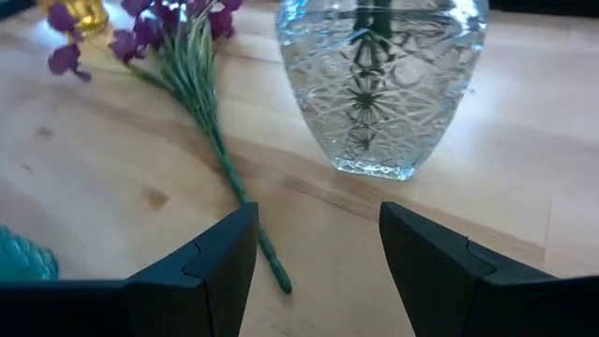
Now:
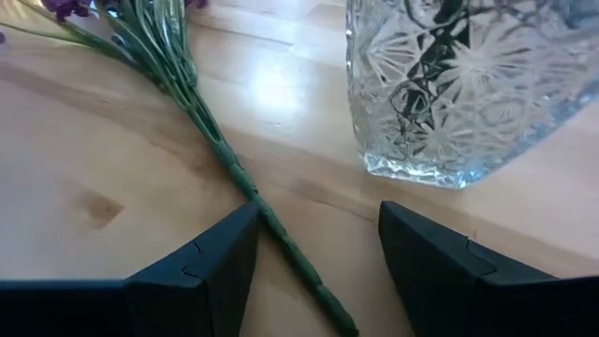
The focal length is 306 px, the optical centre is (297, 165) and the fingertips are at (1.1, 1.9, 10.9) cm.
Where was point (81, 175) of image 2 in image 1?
[143, 177]
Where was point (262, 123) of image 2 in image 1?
[266, 134]
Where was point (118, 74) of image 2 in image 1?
[165, 101]
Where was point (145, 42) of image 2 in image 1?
[180, 80]
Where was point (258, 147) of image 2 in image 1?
[261, 152]
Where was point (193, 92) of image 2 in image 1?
[210, 117]
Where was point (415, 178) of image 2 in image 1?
[369, 172]
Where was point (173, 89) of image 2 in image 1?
[196, 116]
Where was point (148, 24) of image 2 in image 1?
[182, 65]
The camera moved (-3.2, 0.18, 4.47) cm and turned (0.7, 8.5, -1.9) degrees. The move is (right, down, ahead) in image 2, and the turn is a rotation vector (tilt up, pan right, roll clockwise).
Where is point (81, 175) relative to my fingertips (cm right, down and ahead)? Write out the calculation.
In image 1: (143, 177)
Lens distortion: small
Without the rotation = (143, 177) rotated by (-0.7, -8.5, 1.9) degrees = (81, 176)
Parallax in y = 176 − 175 = 1 px, too small to triangulate
Estimated depth ≈ 13.0 cm
Right of the camera = (x − centre x) × depth / focal length = (81 − 297) × 13.0 / 306 = -9.2 cm
Down from the camera = (y − centre y) × depth / focal length = (175 − 165) × 13.0 / 306 = 0.4 cm
Offset = (right, down, depth) − fingertips = (-9.2, 0.4, 13.0) − (1.1, 1.9, 10.9) = (-10.3, -1.5, 2.1) cm
Between the fingers? no
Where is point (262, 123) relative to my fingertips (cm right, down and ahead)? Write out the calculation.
In image 1: (266, 134)
Lens distortion: small
Without the rotation = (266, 134) rotated by (-0.7, -8.5, 1.9) degrees = (220, 135)
Parallax in x = 220 − 262 = -42 px
Pixels from centre = 220 − 297 = -77 px
Depth = (focal length × move right − pixels from centre × move ahead) / parallax = (306 × (-3.2) − (-77) × 4.47) / (-42) = (-979.2 − (-344.19)) / (-42) = -635.01 / (-42) = 15.1 cm
Right of the camera = (x − centre x) × depth / focal length = (262 − 297) × 15.1 / 306 = -1.7 cm
Down from the camera = (y − centre y) × depth / focal length = (123 − 165) × 15.1 / 306 = -2.1 cm
Offset = (right, down, depth) − fingertips = (-1.7, -2.1, 15.1) − (1.1, 1.9, 10.9) = (-2.8, -4.0, 4.2) cm
Between the fingers? no
